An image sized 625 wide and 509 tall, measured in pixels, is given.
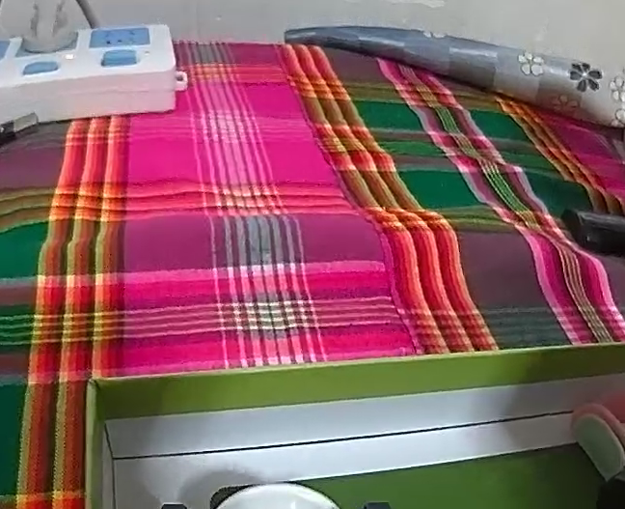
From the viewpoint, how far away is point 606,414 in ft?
0.540

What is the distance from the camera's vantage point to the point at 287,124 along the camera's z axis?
0.308 m

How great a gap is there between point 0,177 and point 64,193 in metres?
0.038

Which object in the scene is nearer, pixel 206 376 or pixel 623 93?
pixel 206 376

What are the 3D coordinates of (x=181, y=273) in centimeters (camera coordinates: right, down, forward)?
(-4.5, 0.6, 20.2)

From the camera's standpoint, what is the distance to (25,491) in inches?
5.26

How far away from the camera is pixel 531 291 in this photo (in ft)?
0.762

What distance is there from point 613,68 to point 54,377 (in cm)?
70.5

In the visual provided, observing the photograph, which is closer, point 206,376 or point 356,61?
point 206,376

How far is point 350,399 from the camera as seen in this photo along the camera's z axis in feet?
0.487

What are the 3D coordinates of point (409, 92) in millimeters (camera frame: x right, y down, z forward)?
(62, -105, 369)

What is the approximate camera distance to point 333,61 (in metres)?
0.385

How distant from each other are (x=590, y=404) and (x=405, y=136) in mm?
190

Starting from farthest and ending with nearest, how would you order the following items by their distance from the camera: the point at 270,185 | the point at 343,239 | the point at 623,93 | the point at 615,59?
the point at 615,59 > the point at 623,93 > the point at 270,185 > the point at 343,239

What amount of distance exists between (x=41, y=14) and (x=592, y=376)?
1.029 ft

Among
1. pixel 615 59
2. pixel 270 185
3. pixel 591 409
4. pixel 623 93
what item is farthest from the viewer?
pixel 615 59

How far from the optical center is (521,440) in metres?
0.170

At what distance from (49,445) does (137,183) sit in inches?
5.10

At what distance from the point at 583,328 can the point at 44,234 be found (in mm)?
214

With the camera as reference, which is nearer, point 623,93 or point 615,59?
point 623,93

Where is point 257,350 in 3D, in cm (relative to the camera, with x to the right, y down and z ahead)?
(-1.7, 3.0, 18.5)

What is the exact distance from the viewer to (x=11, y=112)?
0.270 metres

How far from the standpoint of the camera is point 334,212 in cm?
24.6
